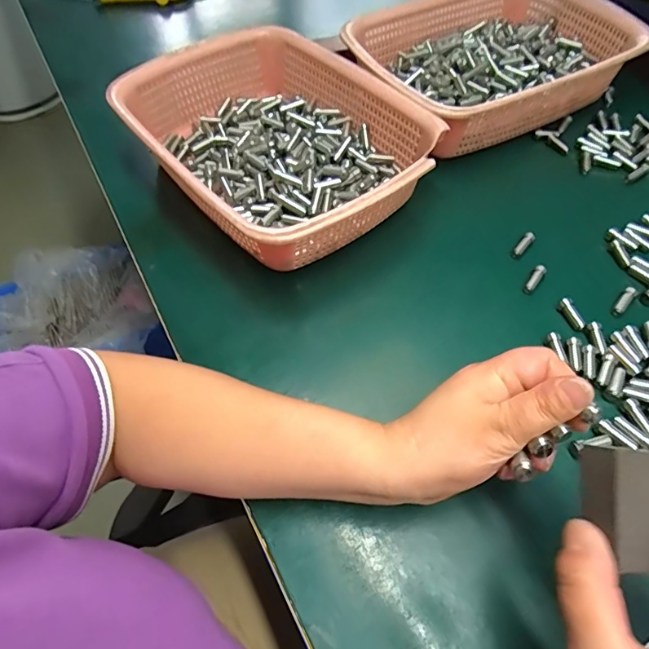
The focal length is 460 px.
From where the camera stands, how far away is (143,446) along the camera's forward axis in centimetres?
26.4

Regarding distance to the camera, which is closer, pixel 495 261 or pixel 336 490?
pixel 336 490

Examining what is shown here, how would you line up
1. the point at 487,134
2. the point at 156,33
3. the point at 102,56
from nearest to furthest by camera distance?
the point at 487,134, the point at 156,33, the point at 102,56

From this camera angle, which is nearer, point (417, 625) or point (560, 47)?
point (417, 625)

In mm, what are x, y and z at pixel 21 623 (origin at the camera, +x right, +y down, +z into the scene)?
(-116, 114, 175)

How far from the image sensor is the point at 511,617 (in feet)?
0.990

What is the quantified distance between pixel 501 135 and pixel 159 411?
43.6 centimetres

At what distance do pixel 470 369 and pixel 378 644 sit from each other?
160 millimetres

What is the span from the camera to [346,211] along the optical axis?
0.340 meters

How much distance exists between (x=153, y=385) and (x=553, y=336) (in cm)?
29.1

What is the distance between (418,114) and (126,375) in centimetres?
33.7

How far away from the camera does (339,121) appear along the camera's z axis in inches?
19.05

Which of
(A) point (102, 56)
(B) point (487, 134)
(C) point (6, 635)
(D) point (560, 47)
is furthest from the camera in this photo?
(A) point (102, 56)

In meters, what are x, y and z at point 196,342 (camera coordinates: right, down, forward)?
(-0.105, 0.015, 0.376)

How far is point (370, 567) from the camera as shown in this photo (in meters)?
0.274

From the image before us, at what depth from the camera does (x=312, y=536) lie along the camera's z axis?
0.284 m

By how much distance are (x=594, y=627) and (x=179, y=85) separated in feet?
1.800

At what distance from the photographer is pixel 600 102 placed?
529 millimetres

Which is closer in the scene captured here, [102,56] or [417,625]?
[417,625]

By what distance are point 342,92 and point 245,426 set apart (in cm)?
37.8

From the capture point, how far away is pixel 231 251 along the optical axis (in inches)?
16.58

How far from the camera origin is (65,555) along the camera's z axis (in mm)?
222

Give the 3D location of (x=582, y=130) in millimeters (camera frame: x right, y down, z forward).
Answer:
(282, -211, 500)
